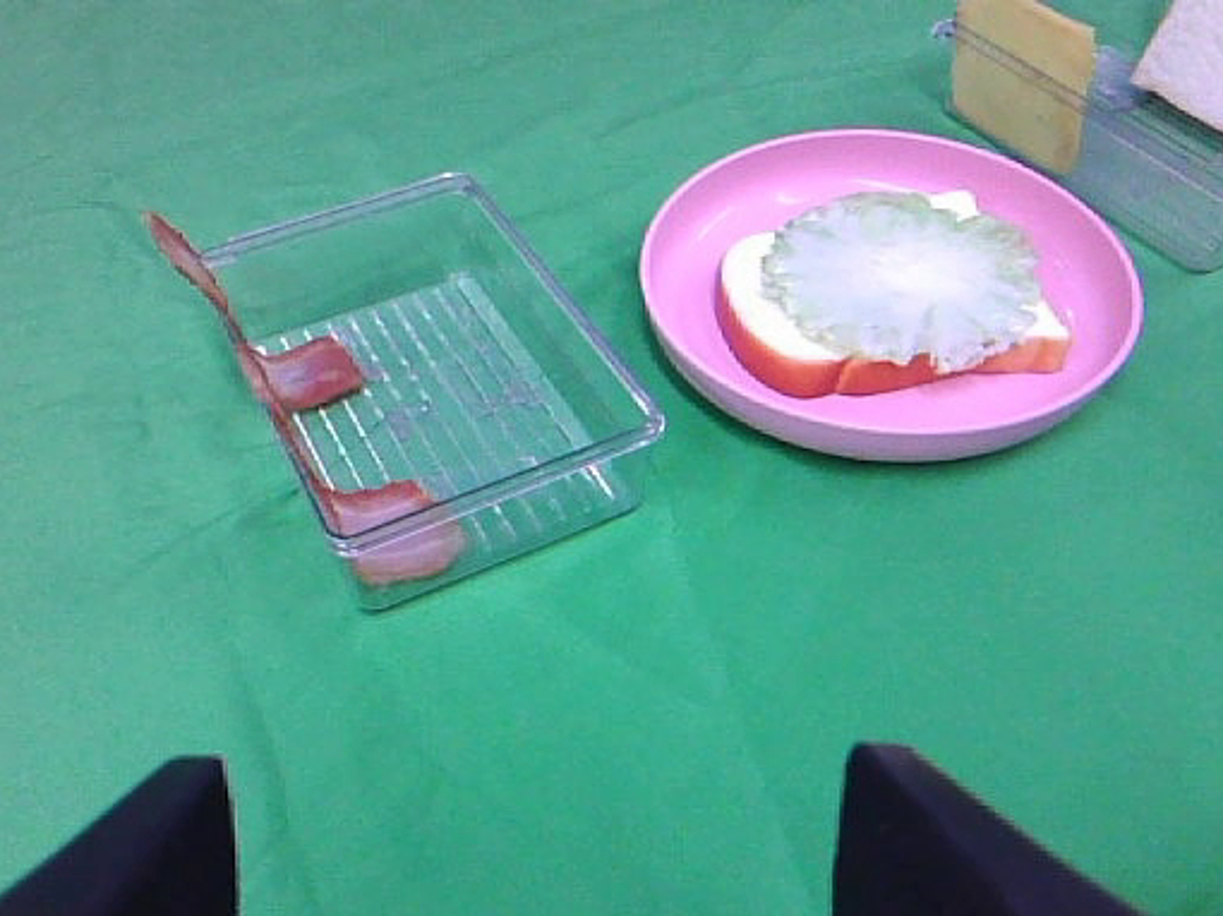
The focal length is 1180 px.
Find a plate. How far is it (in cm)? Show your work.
Location: (970, 413)
Opposite edges: (643, 296), (1140, 296)
Size in the image = 1140 - 643 = 497 px
Real size ~ 20.7 cm
Depth = focal length * real size / size in the image = 1180 * 20.7 / 497 = 49.1 cm
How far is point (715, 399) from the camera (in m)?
0.492
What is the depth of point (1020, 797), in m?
0.387
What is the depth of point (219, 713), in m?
0.420
